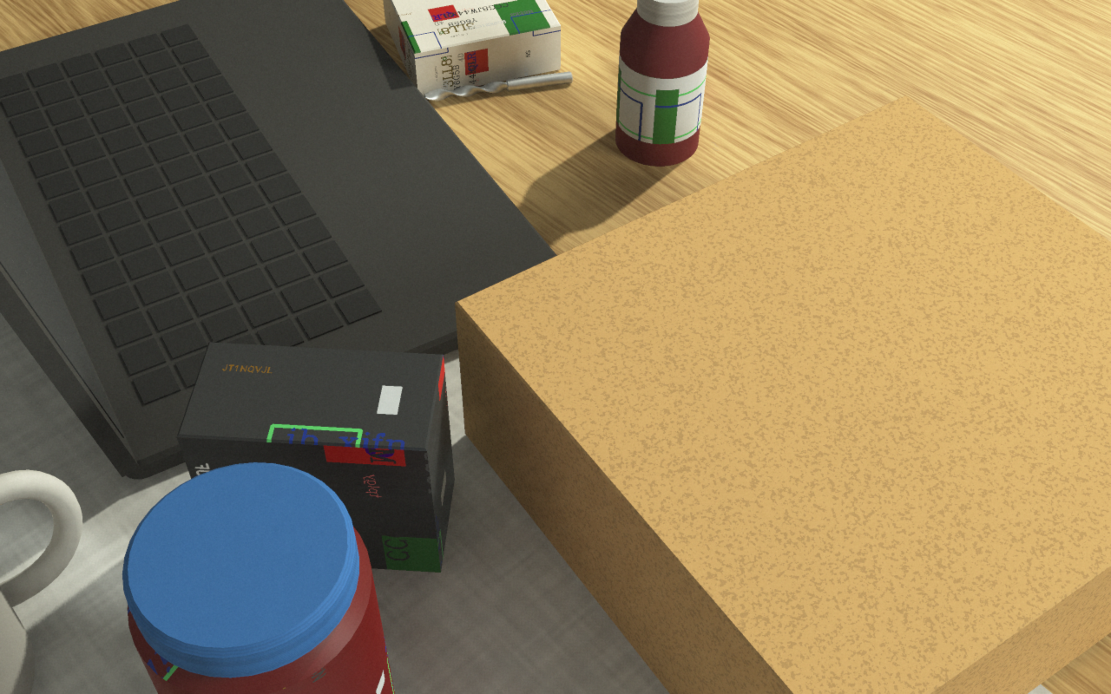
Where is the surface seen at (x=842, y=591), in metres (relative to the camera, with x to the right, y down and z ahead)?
(0.091, 0.077, 0.404)

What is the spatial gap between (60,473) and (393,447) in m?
0.177

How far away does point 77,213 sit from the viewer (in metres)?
0.624

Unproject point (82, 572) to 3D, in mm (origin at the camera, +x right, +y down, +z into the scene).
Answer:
(-186, 89, 503)

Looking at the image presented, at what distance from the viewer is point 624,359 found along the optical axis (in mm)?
469

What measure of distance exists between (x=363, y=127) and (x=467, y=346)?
21.9cm

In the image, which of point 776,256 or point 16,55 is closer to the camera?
point 776,256

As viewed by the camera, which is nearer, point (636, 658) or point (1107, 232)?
point (636, 658)

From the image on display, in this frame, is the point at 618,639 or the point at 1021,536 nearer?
the point at 1021,536

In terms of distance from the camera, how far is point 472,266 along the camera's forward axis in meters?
0.602

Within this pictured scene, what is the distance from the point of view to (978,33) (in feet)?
2.484

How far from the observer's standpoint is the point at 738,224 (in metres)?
0.519

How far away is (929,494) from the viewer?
0.429 m

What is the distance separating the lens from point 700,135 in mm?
691

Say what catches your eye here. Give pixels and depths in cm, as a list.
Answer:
- jar (254,589): 35.7 cm

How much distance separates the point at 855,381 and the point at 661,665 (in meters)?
0.125

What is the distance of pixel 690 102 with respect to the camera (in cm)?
64.9

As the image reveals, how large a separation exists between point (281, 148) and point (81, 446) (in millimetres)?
195
